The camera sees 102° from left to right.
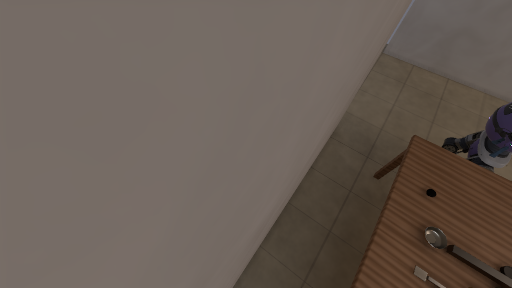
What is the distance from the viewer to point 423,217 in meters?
1.41

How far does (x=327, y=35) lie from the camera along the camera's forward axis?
0.17 metres

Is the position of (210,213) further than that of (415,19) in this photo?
No

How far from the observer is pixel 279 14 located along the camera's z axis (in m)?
0.09

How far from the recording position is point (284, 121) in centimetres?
20.4

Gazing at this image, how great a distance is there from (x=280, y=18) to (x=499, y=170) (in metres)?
3.61

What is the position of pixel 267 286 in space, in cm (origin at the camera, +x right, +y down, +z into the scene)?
(9.9, 122.9, 180.2)

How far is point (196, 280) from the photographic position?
0.846 feet

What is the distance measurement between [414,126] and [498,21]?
4.859 feet

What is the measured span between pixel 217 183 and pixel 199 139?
5.6cm

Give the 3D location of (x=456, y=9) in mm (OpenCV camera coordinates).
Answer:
(2487, -1668, 2592)

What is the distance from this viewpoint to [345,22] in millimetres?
199

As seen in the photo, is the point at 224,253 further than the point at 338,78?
No

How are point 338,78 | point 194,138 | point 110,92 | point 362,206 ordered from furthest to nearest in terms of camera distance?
point 362,206 → point 338,78 → point 194,138 → point 110,92

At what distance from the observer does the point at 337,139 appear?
2.57 m

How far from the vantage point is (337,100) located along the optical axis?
60.4cm

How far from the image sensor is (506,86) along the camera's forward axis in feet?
9.25

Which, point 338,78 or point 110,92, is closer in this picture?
point 110,92

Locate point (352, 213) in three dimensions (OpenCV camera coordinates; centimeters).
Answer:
(98.0, 70.6, 212.2)

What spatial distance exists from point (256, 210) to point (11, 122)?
0.37 meters

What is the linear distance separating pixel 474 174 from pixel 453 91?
211.1 cm

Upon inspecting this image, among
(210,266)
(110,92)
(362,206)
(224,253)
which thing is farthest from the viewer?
(362,206)

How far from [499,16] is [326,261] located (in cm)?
339.9
